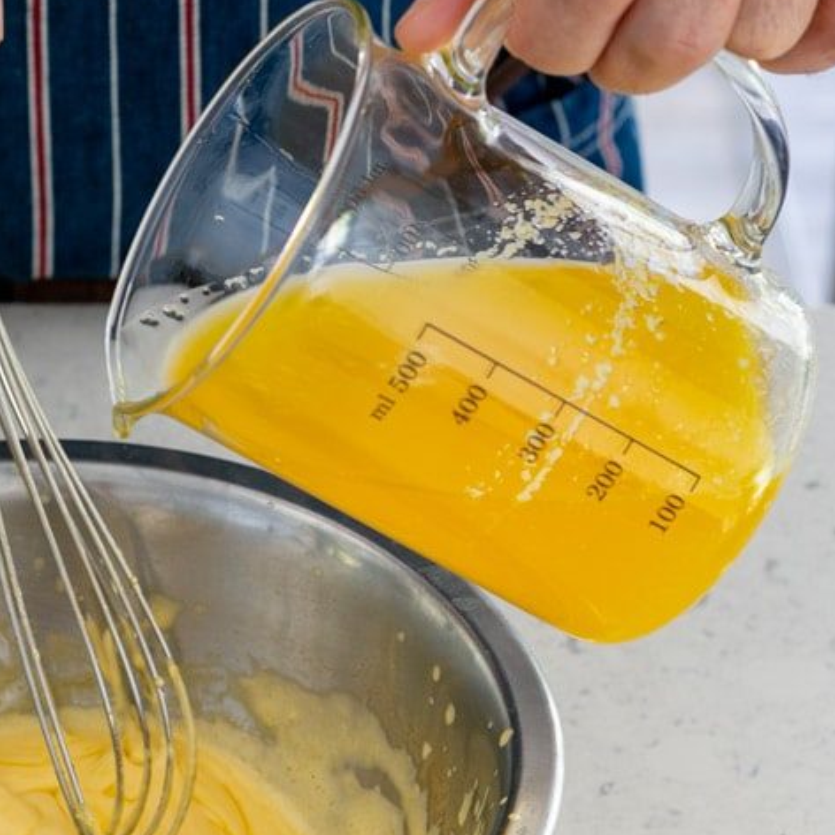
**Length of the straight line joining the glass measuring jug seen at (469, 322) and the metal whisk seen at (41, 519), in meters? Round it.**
0.16

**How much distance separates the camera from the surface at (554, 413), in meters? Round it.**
0.69

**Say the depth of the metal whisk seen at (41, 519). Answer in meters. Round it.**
0.80

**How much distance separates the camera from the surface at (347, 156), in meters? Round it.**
0.68

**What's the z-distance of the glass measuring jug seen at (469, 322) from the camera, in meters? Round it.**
0.69

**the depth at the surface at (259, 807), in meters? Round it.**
0.82

